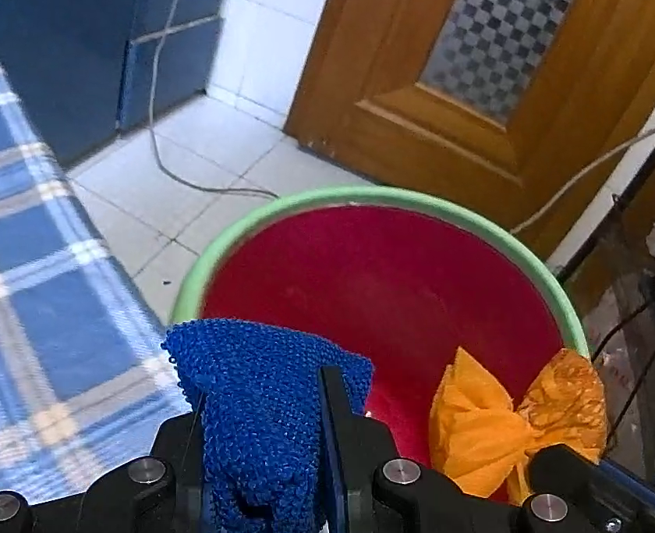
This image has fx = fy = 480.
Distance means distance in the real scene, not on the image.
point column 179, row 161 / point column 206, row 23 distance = 40 cm
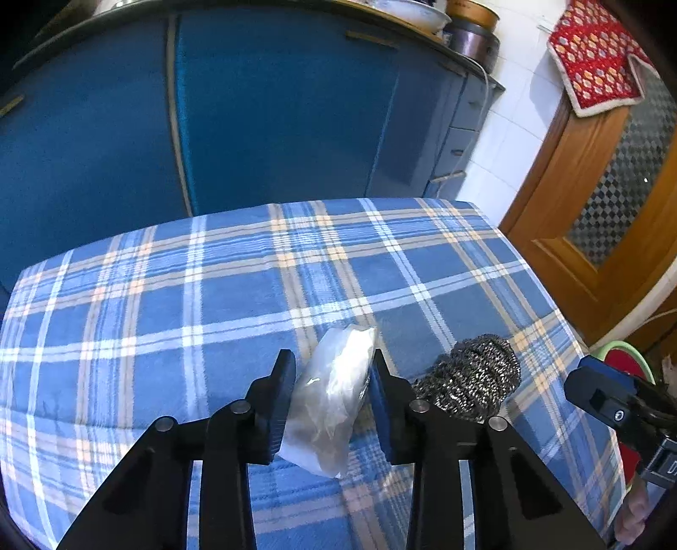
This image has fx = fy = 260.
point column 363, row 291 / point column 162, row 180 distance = 35 cm
